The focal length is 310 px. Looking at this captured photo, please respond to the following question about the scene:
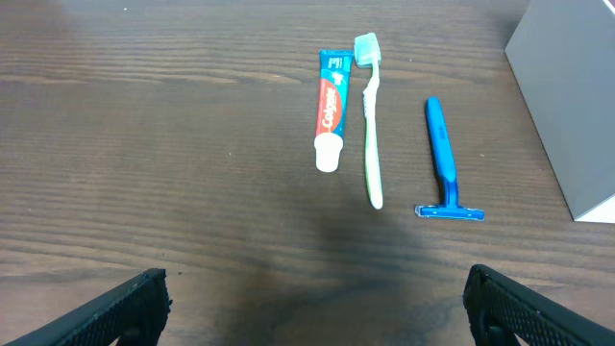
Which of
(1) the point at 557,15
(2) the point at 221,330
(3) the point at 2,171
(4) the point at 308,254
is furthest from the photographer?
(3) the point at 2,171

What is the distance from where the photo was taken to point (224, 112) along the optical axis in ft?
0.916

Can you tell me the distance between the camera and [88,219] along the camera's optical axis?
22.5 cm

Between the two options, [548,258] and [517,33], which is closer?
[548,258]

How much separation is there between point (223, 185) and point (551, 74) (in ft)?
0.866

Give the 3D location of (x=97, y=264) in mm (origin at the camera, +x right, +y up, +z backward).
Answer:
(-142, -61, -206)

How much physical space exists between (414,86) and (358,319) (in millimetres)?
208

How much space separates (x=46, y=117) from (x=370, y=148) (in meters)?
0.296

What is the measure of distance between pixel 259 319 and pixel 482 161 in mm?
197

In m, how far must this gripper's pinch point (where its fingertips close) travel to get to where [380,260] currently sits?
0.117

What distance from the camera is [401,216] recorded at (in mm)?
217

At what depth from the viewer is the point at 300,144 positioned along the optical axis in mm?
255

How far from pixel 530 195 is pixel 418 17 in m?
0.234

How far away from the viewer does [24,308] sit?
19.2 centimetres

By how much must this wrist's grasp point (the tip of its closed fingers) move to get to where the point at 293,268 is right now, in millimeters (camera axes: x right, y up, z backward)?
(-9, -27, -105)

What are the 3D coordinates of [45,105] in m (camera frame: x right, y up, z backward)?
(-0.253, 0.065, -0.295)

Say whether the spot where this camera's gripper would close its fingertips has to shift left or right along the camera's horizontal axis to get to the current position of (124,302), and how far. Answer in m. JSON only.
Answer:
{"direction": "left", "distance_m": 0.043}

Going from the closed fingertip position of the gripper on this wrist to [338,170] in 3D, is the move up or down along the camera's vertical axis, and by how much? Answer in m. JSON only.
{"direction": "up", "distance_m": 0.036}

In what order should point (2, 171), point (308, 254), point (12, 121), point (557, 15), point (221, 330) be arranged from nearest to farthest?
point (221, 330), point (308, 254), point (557, 15), point (2, 171), point (12, 121)

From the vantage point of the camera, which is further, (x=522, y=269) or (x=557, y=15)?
(x=557, y=15)

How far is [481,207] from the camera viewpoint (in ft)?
0.716

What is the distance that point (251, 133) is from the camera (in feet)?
0.869

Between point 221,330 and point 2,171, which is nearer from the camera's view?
point 221,330

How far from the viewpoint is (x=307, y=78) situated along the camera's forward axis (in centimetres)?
30.1

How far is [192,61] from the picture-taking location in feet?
1.061

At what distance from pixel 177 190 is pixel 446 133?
0.210 metres

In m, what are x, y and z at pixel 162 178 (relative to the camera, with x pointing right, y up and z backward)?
(-0.115, -0.004, -0.243)
